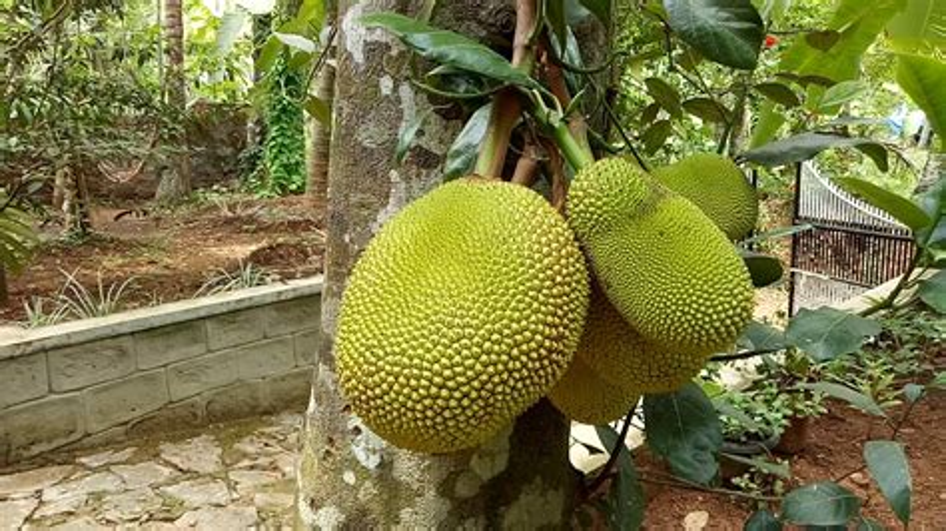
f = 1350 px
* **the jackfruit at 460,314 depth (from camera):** 128 centimetres.
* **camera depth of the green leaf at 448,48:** 143 centimetres.
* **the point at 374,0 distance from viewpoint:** 170 centimetres.
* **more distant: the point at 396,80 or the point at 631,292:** The point at 396,80.
